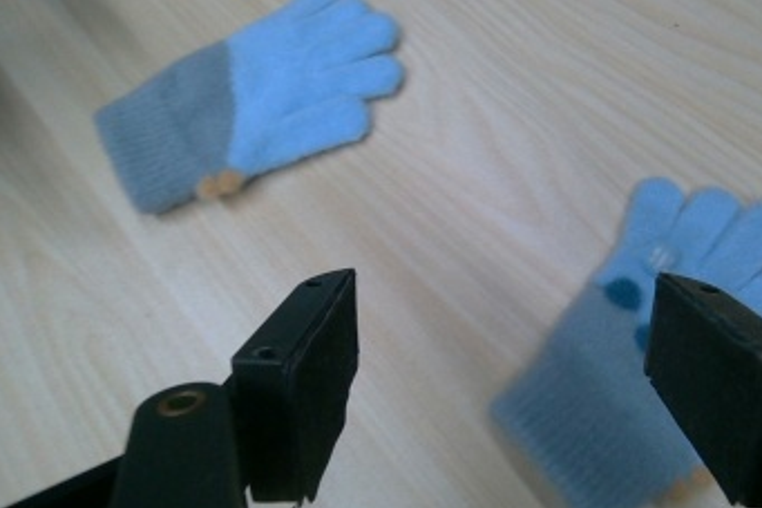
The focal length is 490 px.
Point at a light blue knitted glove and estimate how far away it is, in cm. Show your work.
Position in the image: (255, 104)
Endpoints: (117, 174), (397, 34)
Size in the image = sqrt((397 - 117)^2 + (174 - 34)^2) = 313 px
True size ≈ 13.6 cm
Distance = focal length * true size / size in the image = 490 * 13.6 / 313 = 21.3 cm
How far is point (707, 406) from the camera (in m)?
0.080
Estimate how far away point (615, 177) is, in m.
0.202
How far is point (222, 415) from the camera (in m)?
0.061
